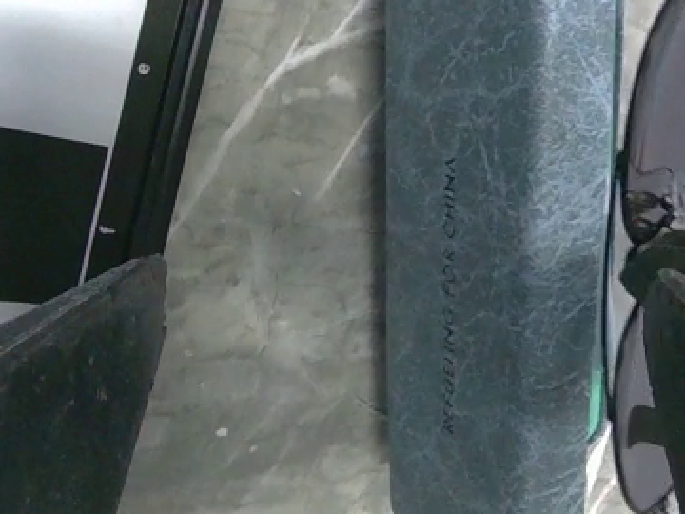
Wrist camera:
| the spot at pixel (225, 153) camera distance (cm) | 21 |
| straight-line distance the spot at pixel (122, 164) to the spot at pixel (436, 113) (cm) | 7 |
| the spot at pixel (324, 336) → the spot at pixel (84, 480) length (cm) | 12 |
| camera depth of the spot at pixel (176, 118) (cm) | 18 |
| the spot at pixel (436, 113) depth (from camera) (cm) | 18 |
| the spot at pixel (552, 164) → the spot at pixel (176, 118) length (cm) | 8 |
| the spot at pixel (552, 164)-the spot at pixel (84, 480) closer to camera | spot at pixel (84, 480) |
